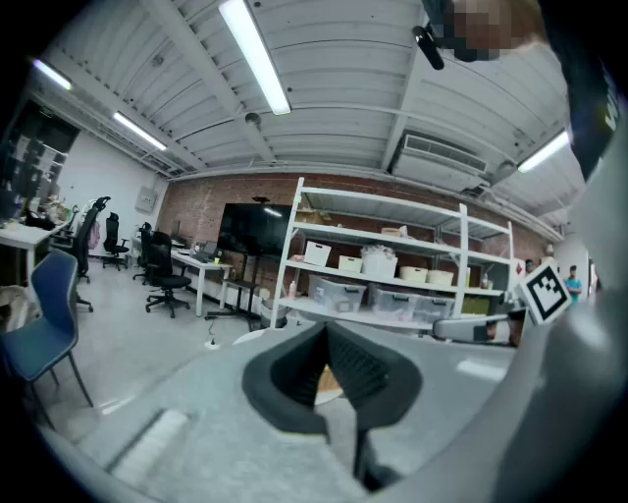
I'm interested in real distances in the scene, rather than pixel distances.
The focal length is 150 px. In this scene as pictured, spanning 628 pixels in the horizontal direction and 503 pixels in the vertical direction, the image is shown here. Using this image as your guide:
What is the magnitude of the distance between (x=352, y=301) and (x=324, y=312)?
310 mm

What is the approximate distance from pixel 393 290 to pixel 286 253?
135.6 centimetres

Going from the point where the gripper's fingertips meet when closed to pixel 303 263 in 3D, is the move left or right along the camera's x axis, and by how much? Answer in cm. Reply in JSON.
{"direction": "left", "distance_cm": 18.7}

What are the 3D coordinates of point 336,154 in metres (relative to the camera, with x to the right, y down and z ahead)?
(0.247, -1.601, 2.245)

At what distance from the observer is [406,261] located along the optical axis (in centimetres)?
195.6

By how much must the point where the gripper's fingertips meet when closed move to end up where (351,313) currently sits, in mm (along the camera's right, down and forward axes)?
(299, 591, 1308)

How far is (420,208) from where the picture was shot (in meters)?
1.423

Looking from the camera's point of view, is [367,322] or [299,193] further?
[299,193]

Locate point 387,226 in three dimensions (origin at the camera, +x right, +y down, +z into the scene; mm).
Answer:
(951, -341, 2039)

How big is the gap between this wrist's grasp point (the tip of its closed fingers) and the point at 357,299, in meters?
1.474

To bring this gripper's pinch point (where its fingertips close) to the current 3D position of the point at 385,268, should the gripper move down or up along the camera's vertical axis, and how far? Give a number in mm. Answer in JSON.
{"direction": "down", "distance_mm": 132}

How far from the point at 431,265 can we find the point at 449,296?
52.7 cm

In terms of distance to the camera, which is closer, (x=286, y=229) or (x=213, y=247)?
(x=286, y=229)

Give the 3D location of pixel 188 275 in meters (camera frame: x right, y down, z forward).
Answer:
(-2.688, 0.520, 2.417)

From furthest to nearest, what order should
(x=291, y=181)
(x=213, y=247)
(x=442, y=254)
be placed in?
(x=291, y=181) > (x=213, y=247) > (x=442, y=254)

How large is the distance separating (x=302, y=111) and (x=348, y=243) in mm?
1881

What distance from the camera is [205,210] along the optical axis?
2544 mm

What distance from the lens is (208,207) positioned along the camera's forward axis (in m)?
2.542

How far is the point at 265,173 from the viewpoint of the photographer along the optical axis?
2465mm

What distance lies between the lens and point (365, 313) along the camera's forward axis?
4.726ft

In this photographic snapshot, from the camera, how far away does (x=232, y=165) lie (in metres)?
2.640

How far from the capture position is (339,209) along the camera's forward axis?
6.757ft

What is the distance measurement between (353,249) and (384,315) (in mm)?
1004

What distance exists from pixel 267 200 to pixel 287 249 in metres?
0.890

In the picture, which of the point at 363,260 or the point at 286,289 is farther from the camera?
the point at 286,289

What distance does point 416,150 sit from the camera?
142.6cm

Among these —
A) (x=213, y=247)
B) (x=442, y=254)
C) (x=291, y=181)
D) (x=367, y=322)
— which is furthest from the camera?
(x=291, y=181)
